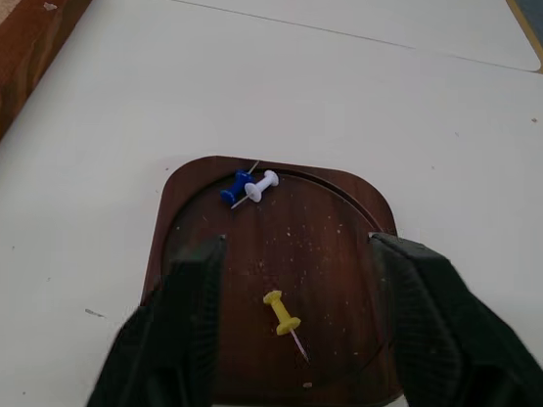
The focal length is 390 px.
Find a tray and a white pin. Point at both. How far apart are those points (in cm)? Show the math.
Tray: at (273, 282), depth: about 14.1 cm
White pin: at (261, 183), depth: about 15.9 cm
Gap in the image plane: about 3.8 cm
Depth gap = 15.9 - 14.1 = 1.8 cm
Straight-line distance = sqrt(gap in the image plane^2 + depth gap^2) = sqrt(3.8^2 + 1.8^2) = 4.2 cm
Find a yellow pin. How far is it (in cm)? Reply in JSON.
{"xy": [283, 315], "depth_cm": 13.0}
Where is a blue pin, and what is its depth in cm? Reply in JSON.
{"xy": [236, 187], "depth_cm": 15.6}
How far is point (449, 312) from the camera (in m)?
0.065
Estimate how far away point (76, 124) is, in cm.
17.0
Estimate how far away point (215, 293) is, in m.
0.093
